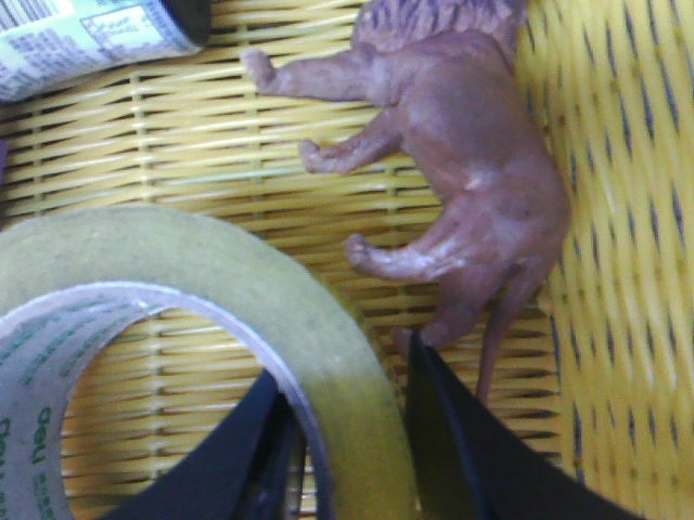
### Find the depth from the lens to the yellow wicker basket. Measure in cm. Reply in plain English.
The range from the camera to the yellow wicker basket is 12.8 cm.

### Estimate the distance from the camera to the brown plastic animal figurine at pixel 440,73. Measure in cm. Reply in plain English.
In this image, the depth of the brown plastic animal figurine at pixel 440,73 is roughly 12.2 cm.

